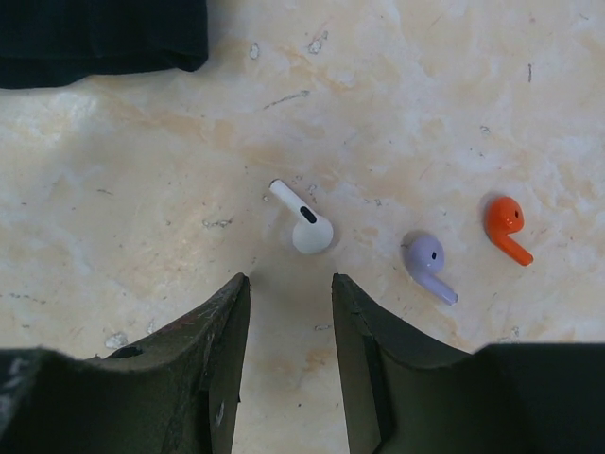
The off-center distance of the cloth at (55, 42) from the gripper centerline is 2.9 inches to the left.
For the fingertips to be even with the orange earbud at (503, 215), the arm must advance 0.8 inches.
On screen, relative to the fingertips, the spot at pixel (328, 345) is lower.
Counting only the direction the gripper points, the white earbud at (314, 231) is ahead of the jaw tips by 0.7 inches.
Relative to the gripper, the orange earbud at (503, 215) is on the right.
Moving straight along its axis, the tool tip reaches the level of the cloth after 1.5 inches.
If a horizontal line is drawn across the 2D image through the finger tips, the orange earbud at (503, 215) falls above it.
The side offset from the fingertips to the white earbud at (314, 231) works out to 0.3 inches to the right.
